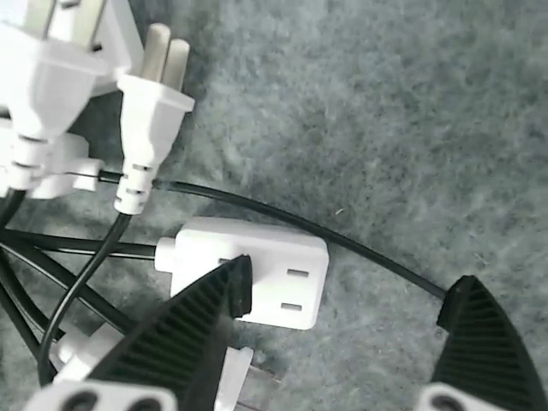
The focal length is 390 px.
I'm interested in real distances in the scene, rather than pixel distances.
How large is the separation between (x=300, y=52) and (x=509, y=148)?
0.249 feet

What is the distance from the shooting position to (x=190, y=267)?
0.410ft

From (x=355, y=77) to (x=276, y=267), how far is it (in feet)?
0.214

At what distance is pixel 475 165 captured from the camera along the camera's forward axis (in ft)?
0.431

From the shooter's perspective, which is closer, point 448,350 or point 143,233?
point 448,350

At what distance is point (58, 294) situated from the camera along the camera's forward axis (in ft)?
0.493

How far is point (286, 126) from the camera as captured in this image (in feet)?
0.421

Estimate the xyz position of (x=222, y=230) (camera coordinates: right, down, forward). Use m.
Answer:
(-0.015, 0.010, 0.125)

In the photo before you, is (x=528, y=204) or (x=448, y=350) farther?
(x=528, y=204)

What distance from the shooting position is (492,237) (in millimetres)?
139

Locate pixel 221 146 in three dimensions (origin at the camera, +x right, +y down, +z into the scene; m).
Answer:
(-0.016, -0.018, 0.131)

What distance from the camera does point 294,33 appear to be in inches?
4.72

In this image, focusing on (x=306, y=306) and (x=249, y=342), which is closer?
(x=306, y=306)

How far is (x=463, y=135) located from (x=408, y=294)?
2.39 inches

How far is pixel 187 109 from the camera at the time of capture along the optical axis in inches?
4.79

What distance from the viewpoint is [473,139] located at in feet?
0.421

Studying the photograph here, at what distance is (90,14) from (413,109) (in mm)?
97

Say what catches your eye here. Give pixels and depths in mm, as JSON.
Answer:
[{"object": "loose two-prong plug", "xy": [147, 96], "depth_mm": 108}]
